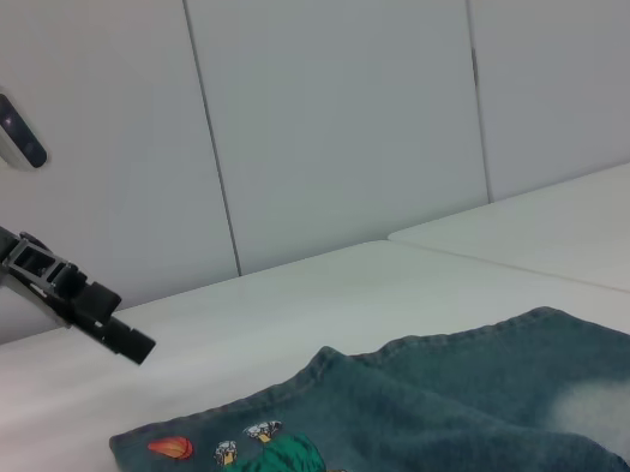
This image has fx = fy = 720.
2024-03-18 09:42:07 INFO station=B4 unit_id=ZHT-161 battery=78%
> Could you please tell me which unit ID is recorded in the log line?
The unit ID recorded in the log line is ZHT-161.
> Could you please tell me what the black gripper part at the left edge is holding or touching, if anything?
The visible black part does not appear to be holding or touching anything.
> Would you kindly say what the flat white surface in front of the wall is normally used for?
Placing things on
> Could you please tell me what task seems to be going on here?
Handling or folding fabric
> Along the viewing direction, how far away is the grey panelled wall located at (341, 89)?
947 mm.
